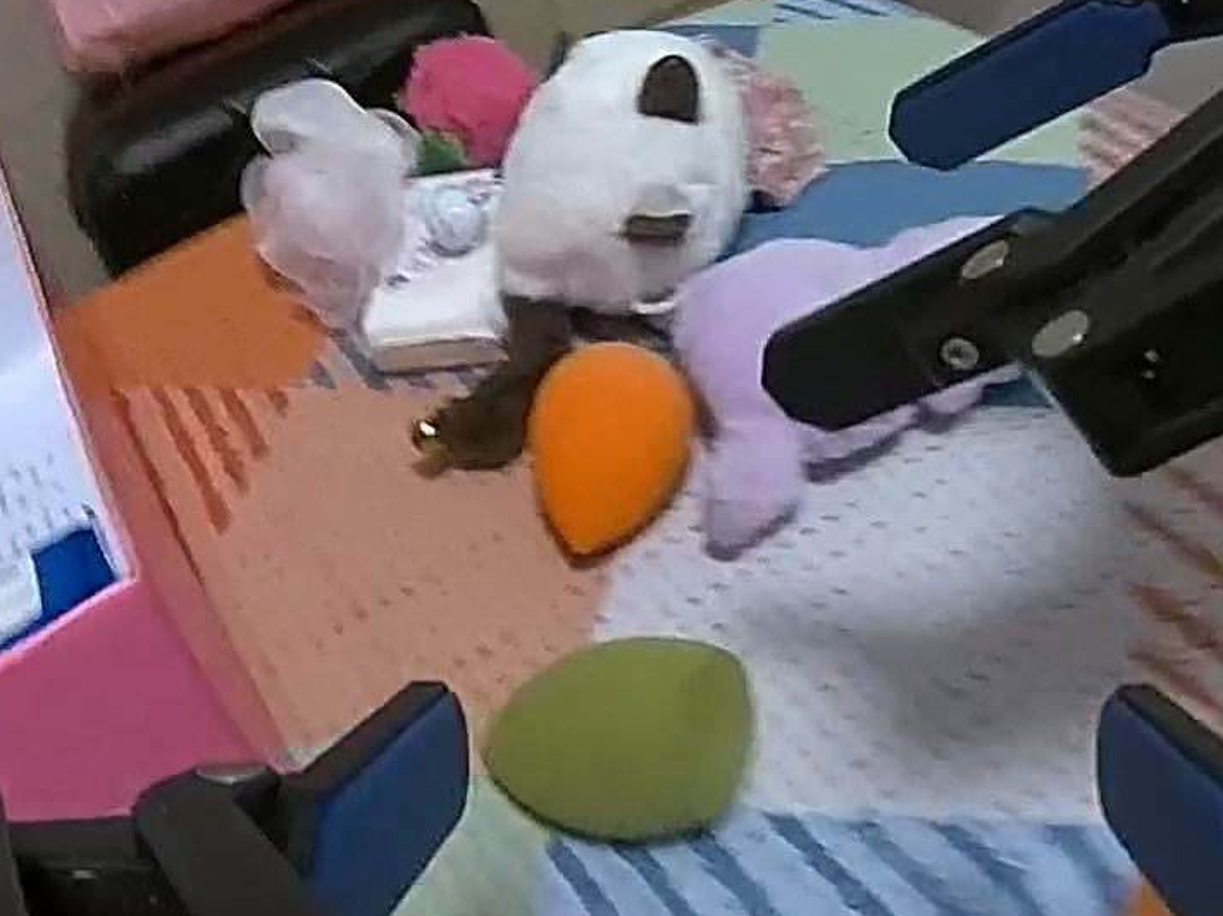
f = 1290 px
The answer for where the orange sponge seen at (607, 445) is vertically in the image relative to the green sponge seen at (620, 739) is up.
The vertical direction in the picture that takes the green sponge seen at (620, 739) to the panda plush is up.
